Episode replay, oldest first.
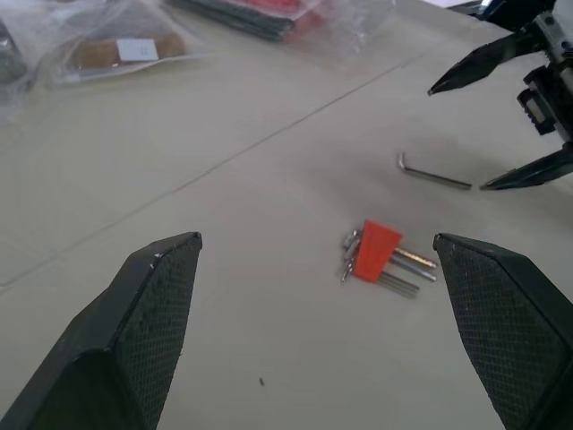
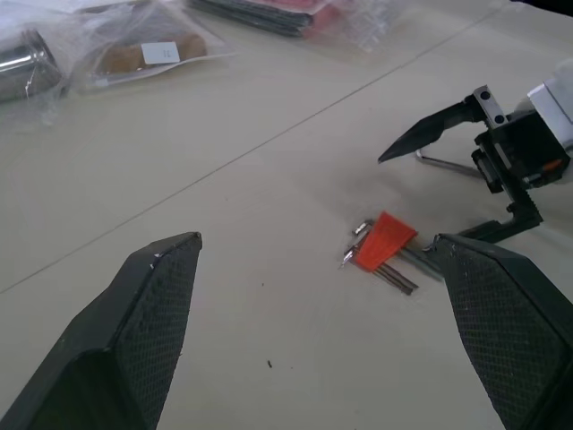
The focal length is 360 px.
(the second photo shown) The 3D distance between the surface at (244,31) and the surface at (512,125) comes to 40.5 centimetres.
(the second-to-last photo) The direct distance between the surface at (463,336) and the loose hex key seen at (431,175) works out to 26.5 centimetres.
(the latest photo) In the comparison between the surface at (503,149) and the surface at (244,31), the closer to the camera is the surface at (503,149).
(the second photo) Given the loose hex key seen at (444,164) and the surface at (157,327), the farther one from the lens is the loose hex key seen at (444,164).
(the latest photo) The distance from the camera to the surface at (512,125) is 22.6 centimetres.
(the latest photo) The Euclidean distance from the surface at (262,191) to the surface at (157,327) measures 22.6 centimetres.
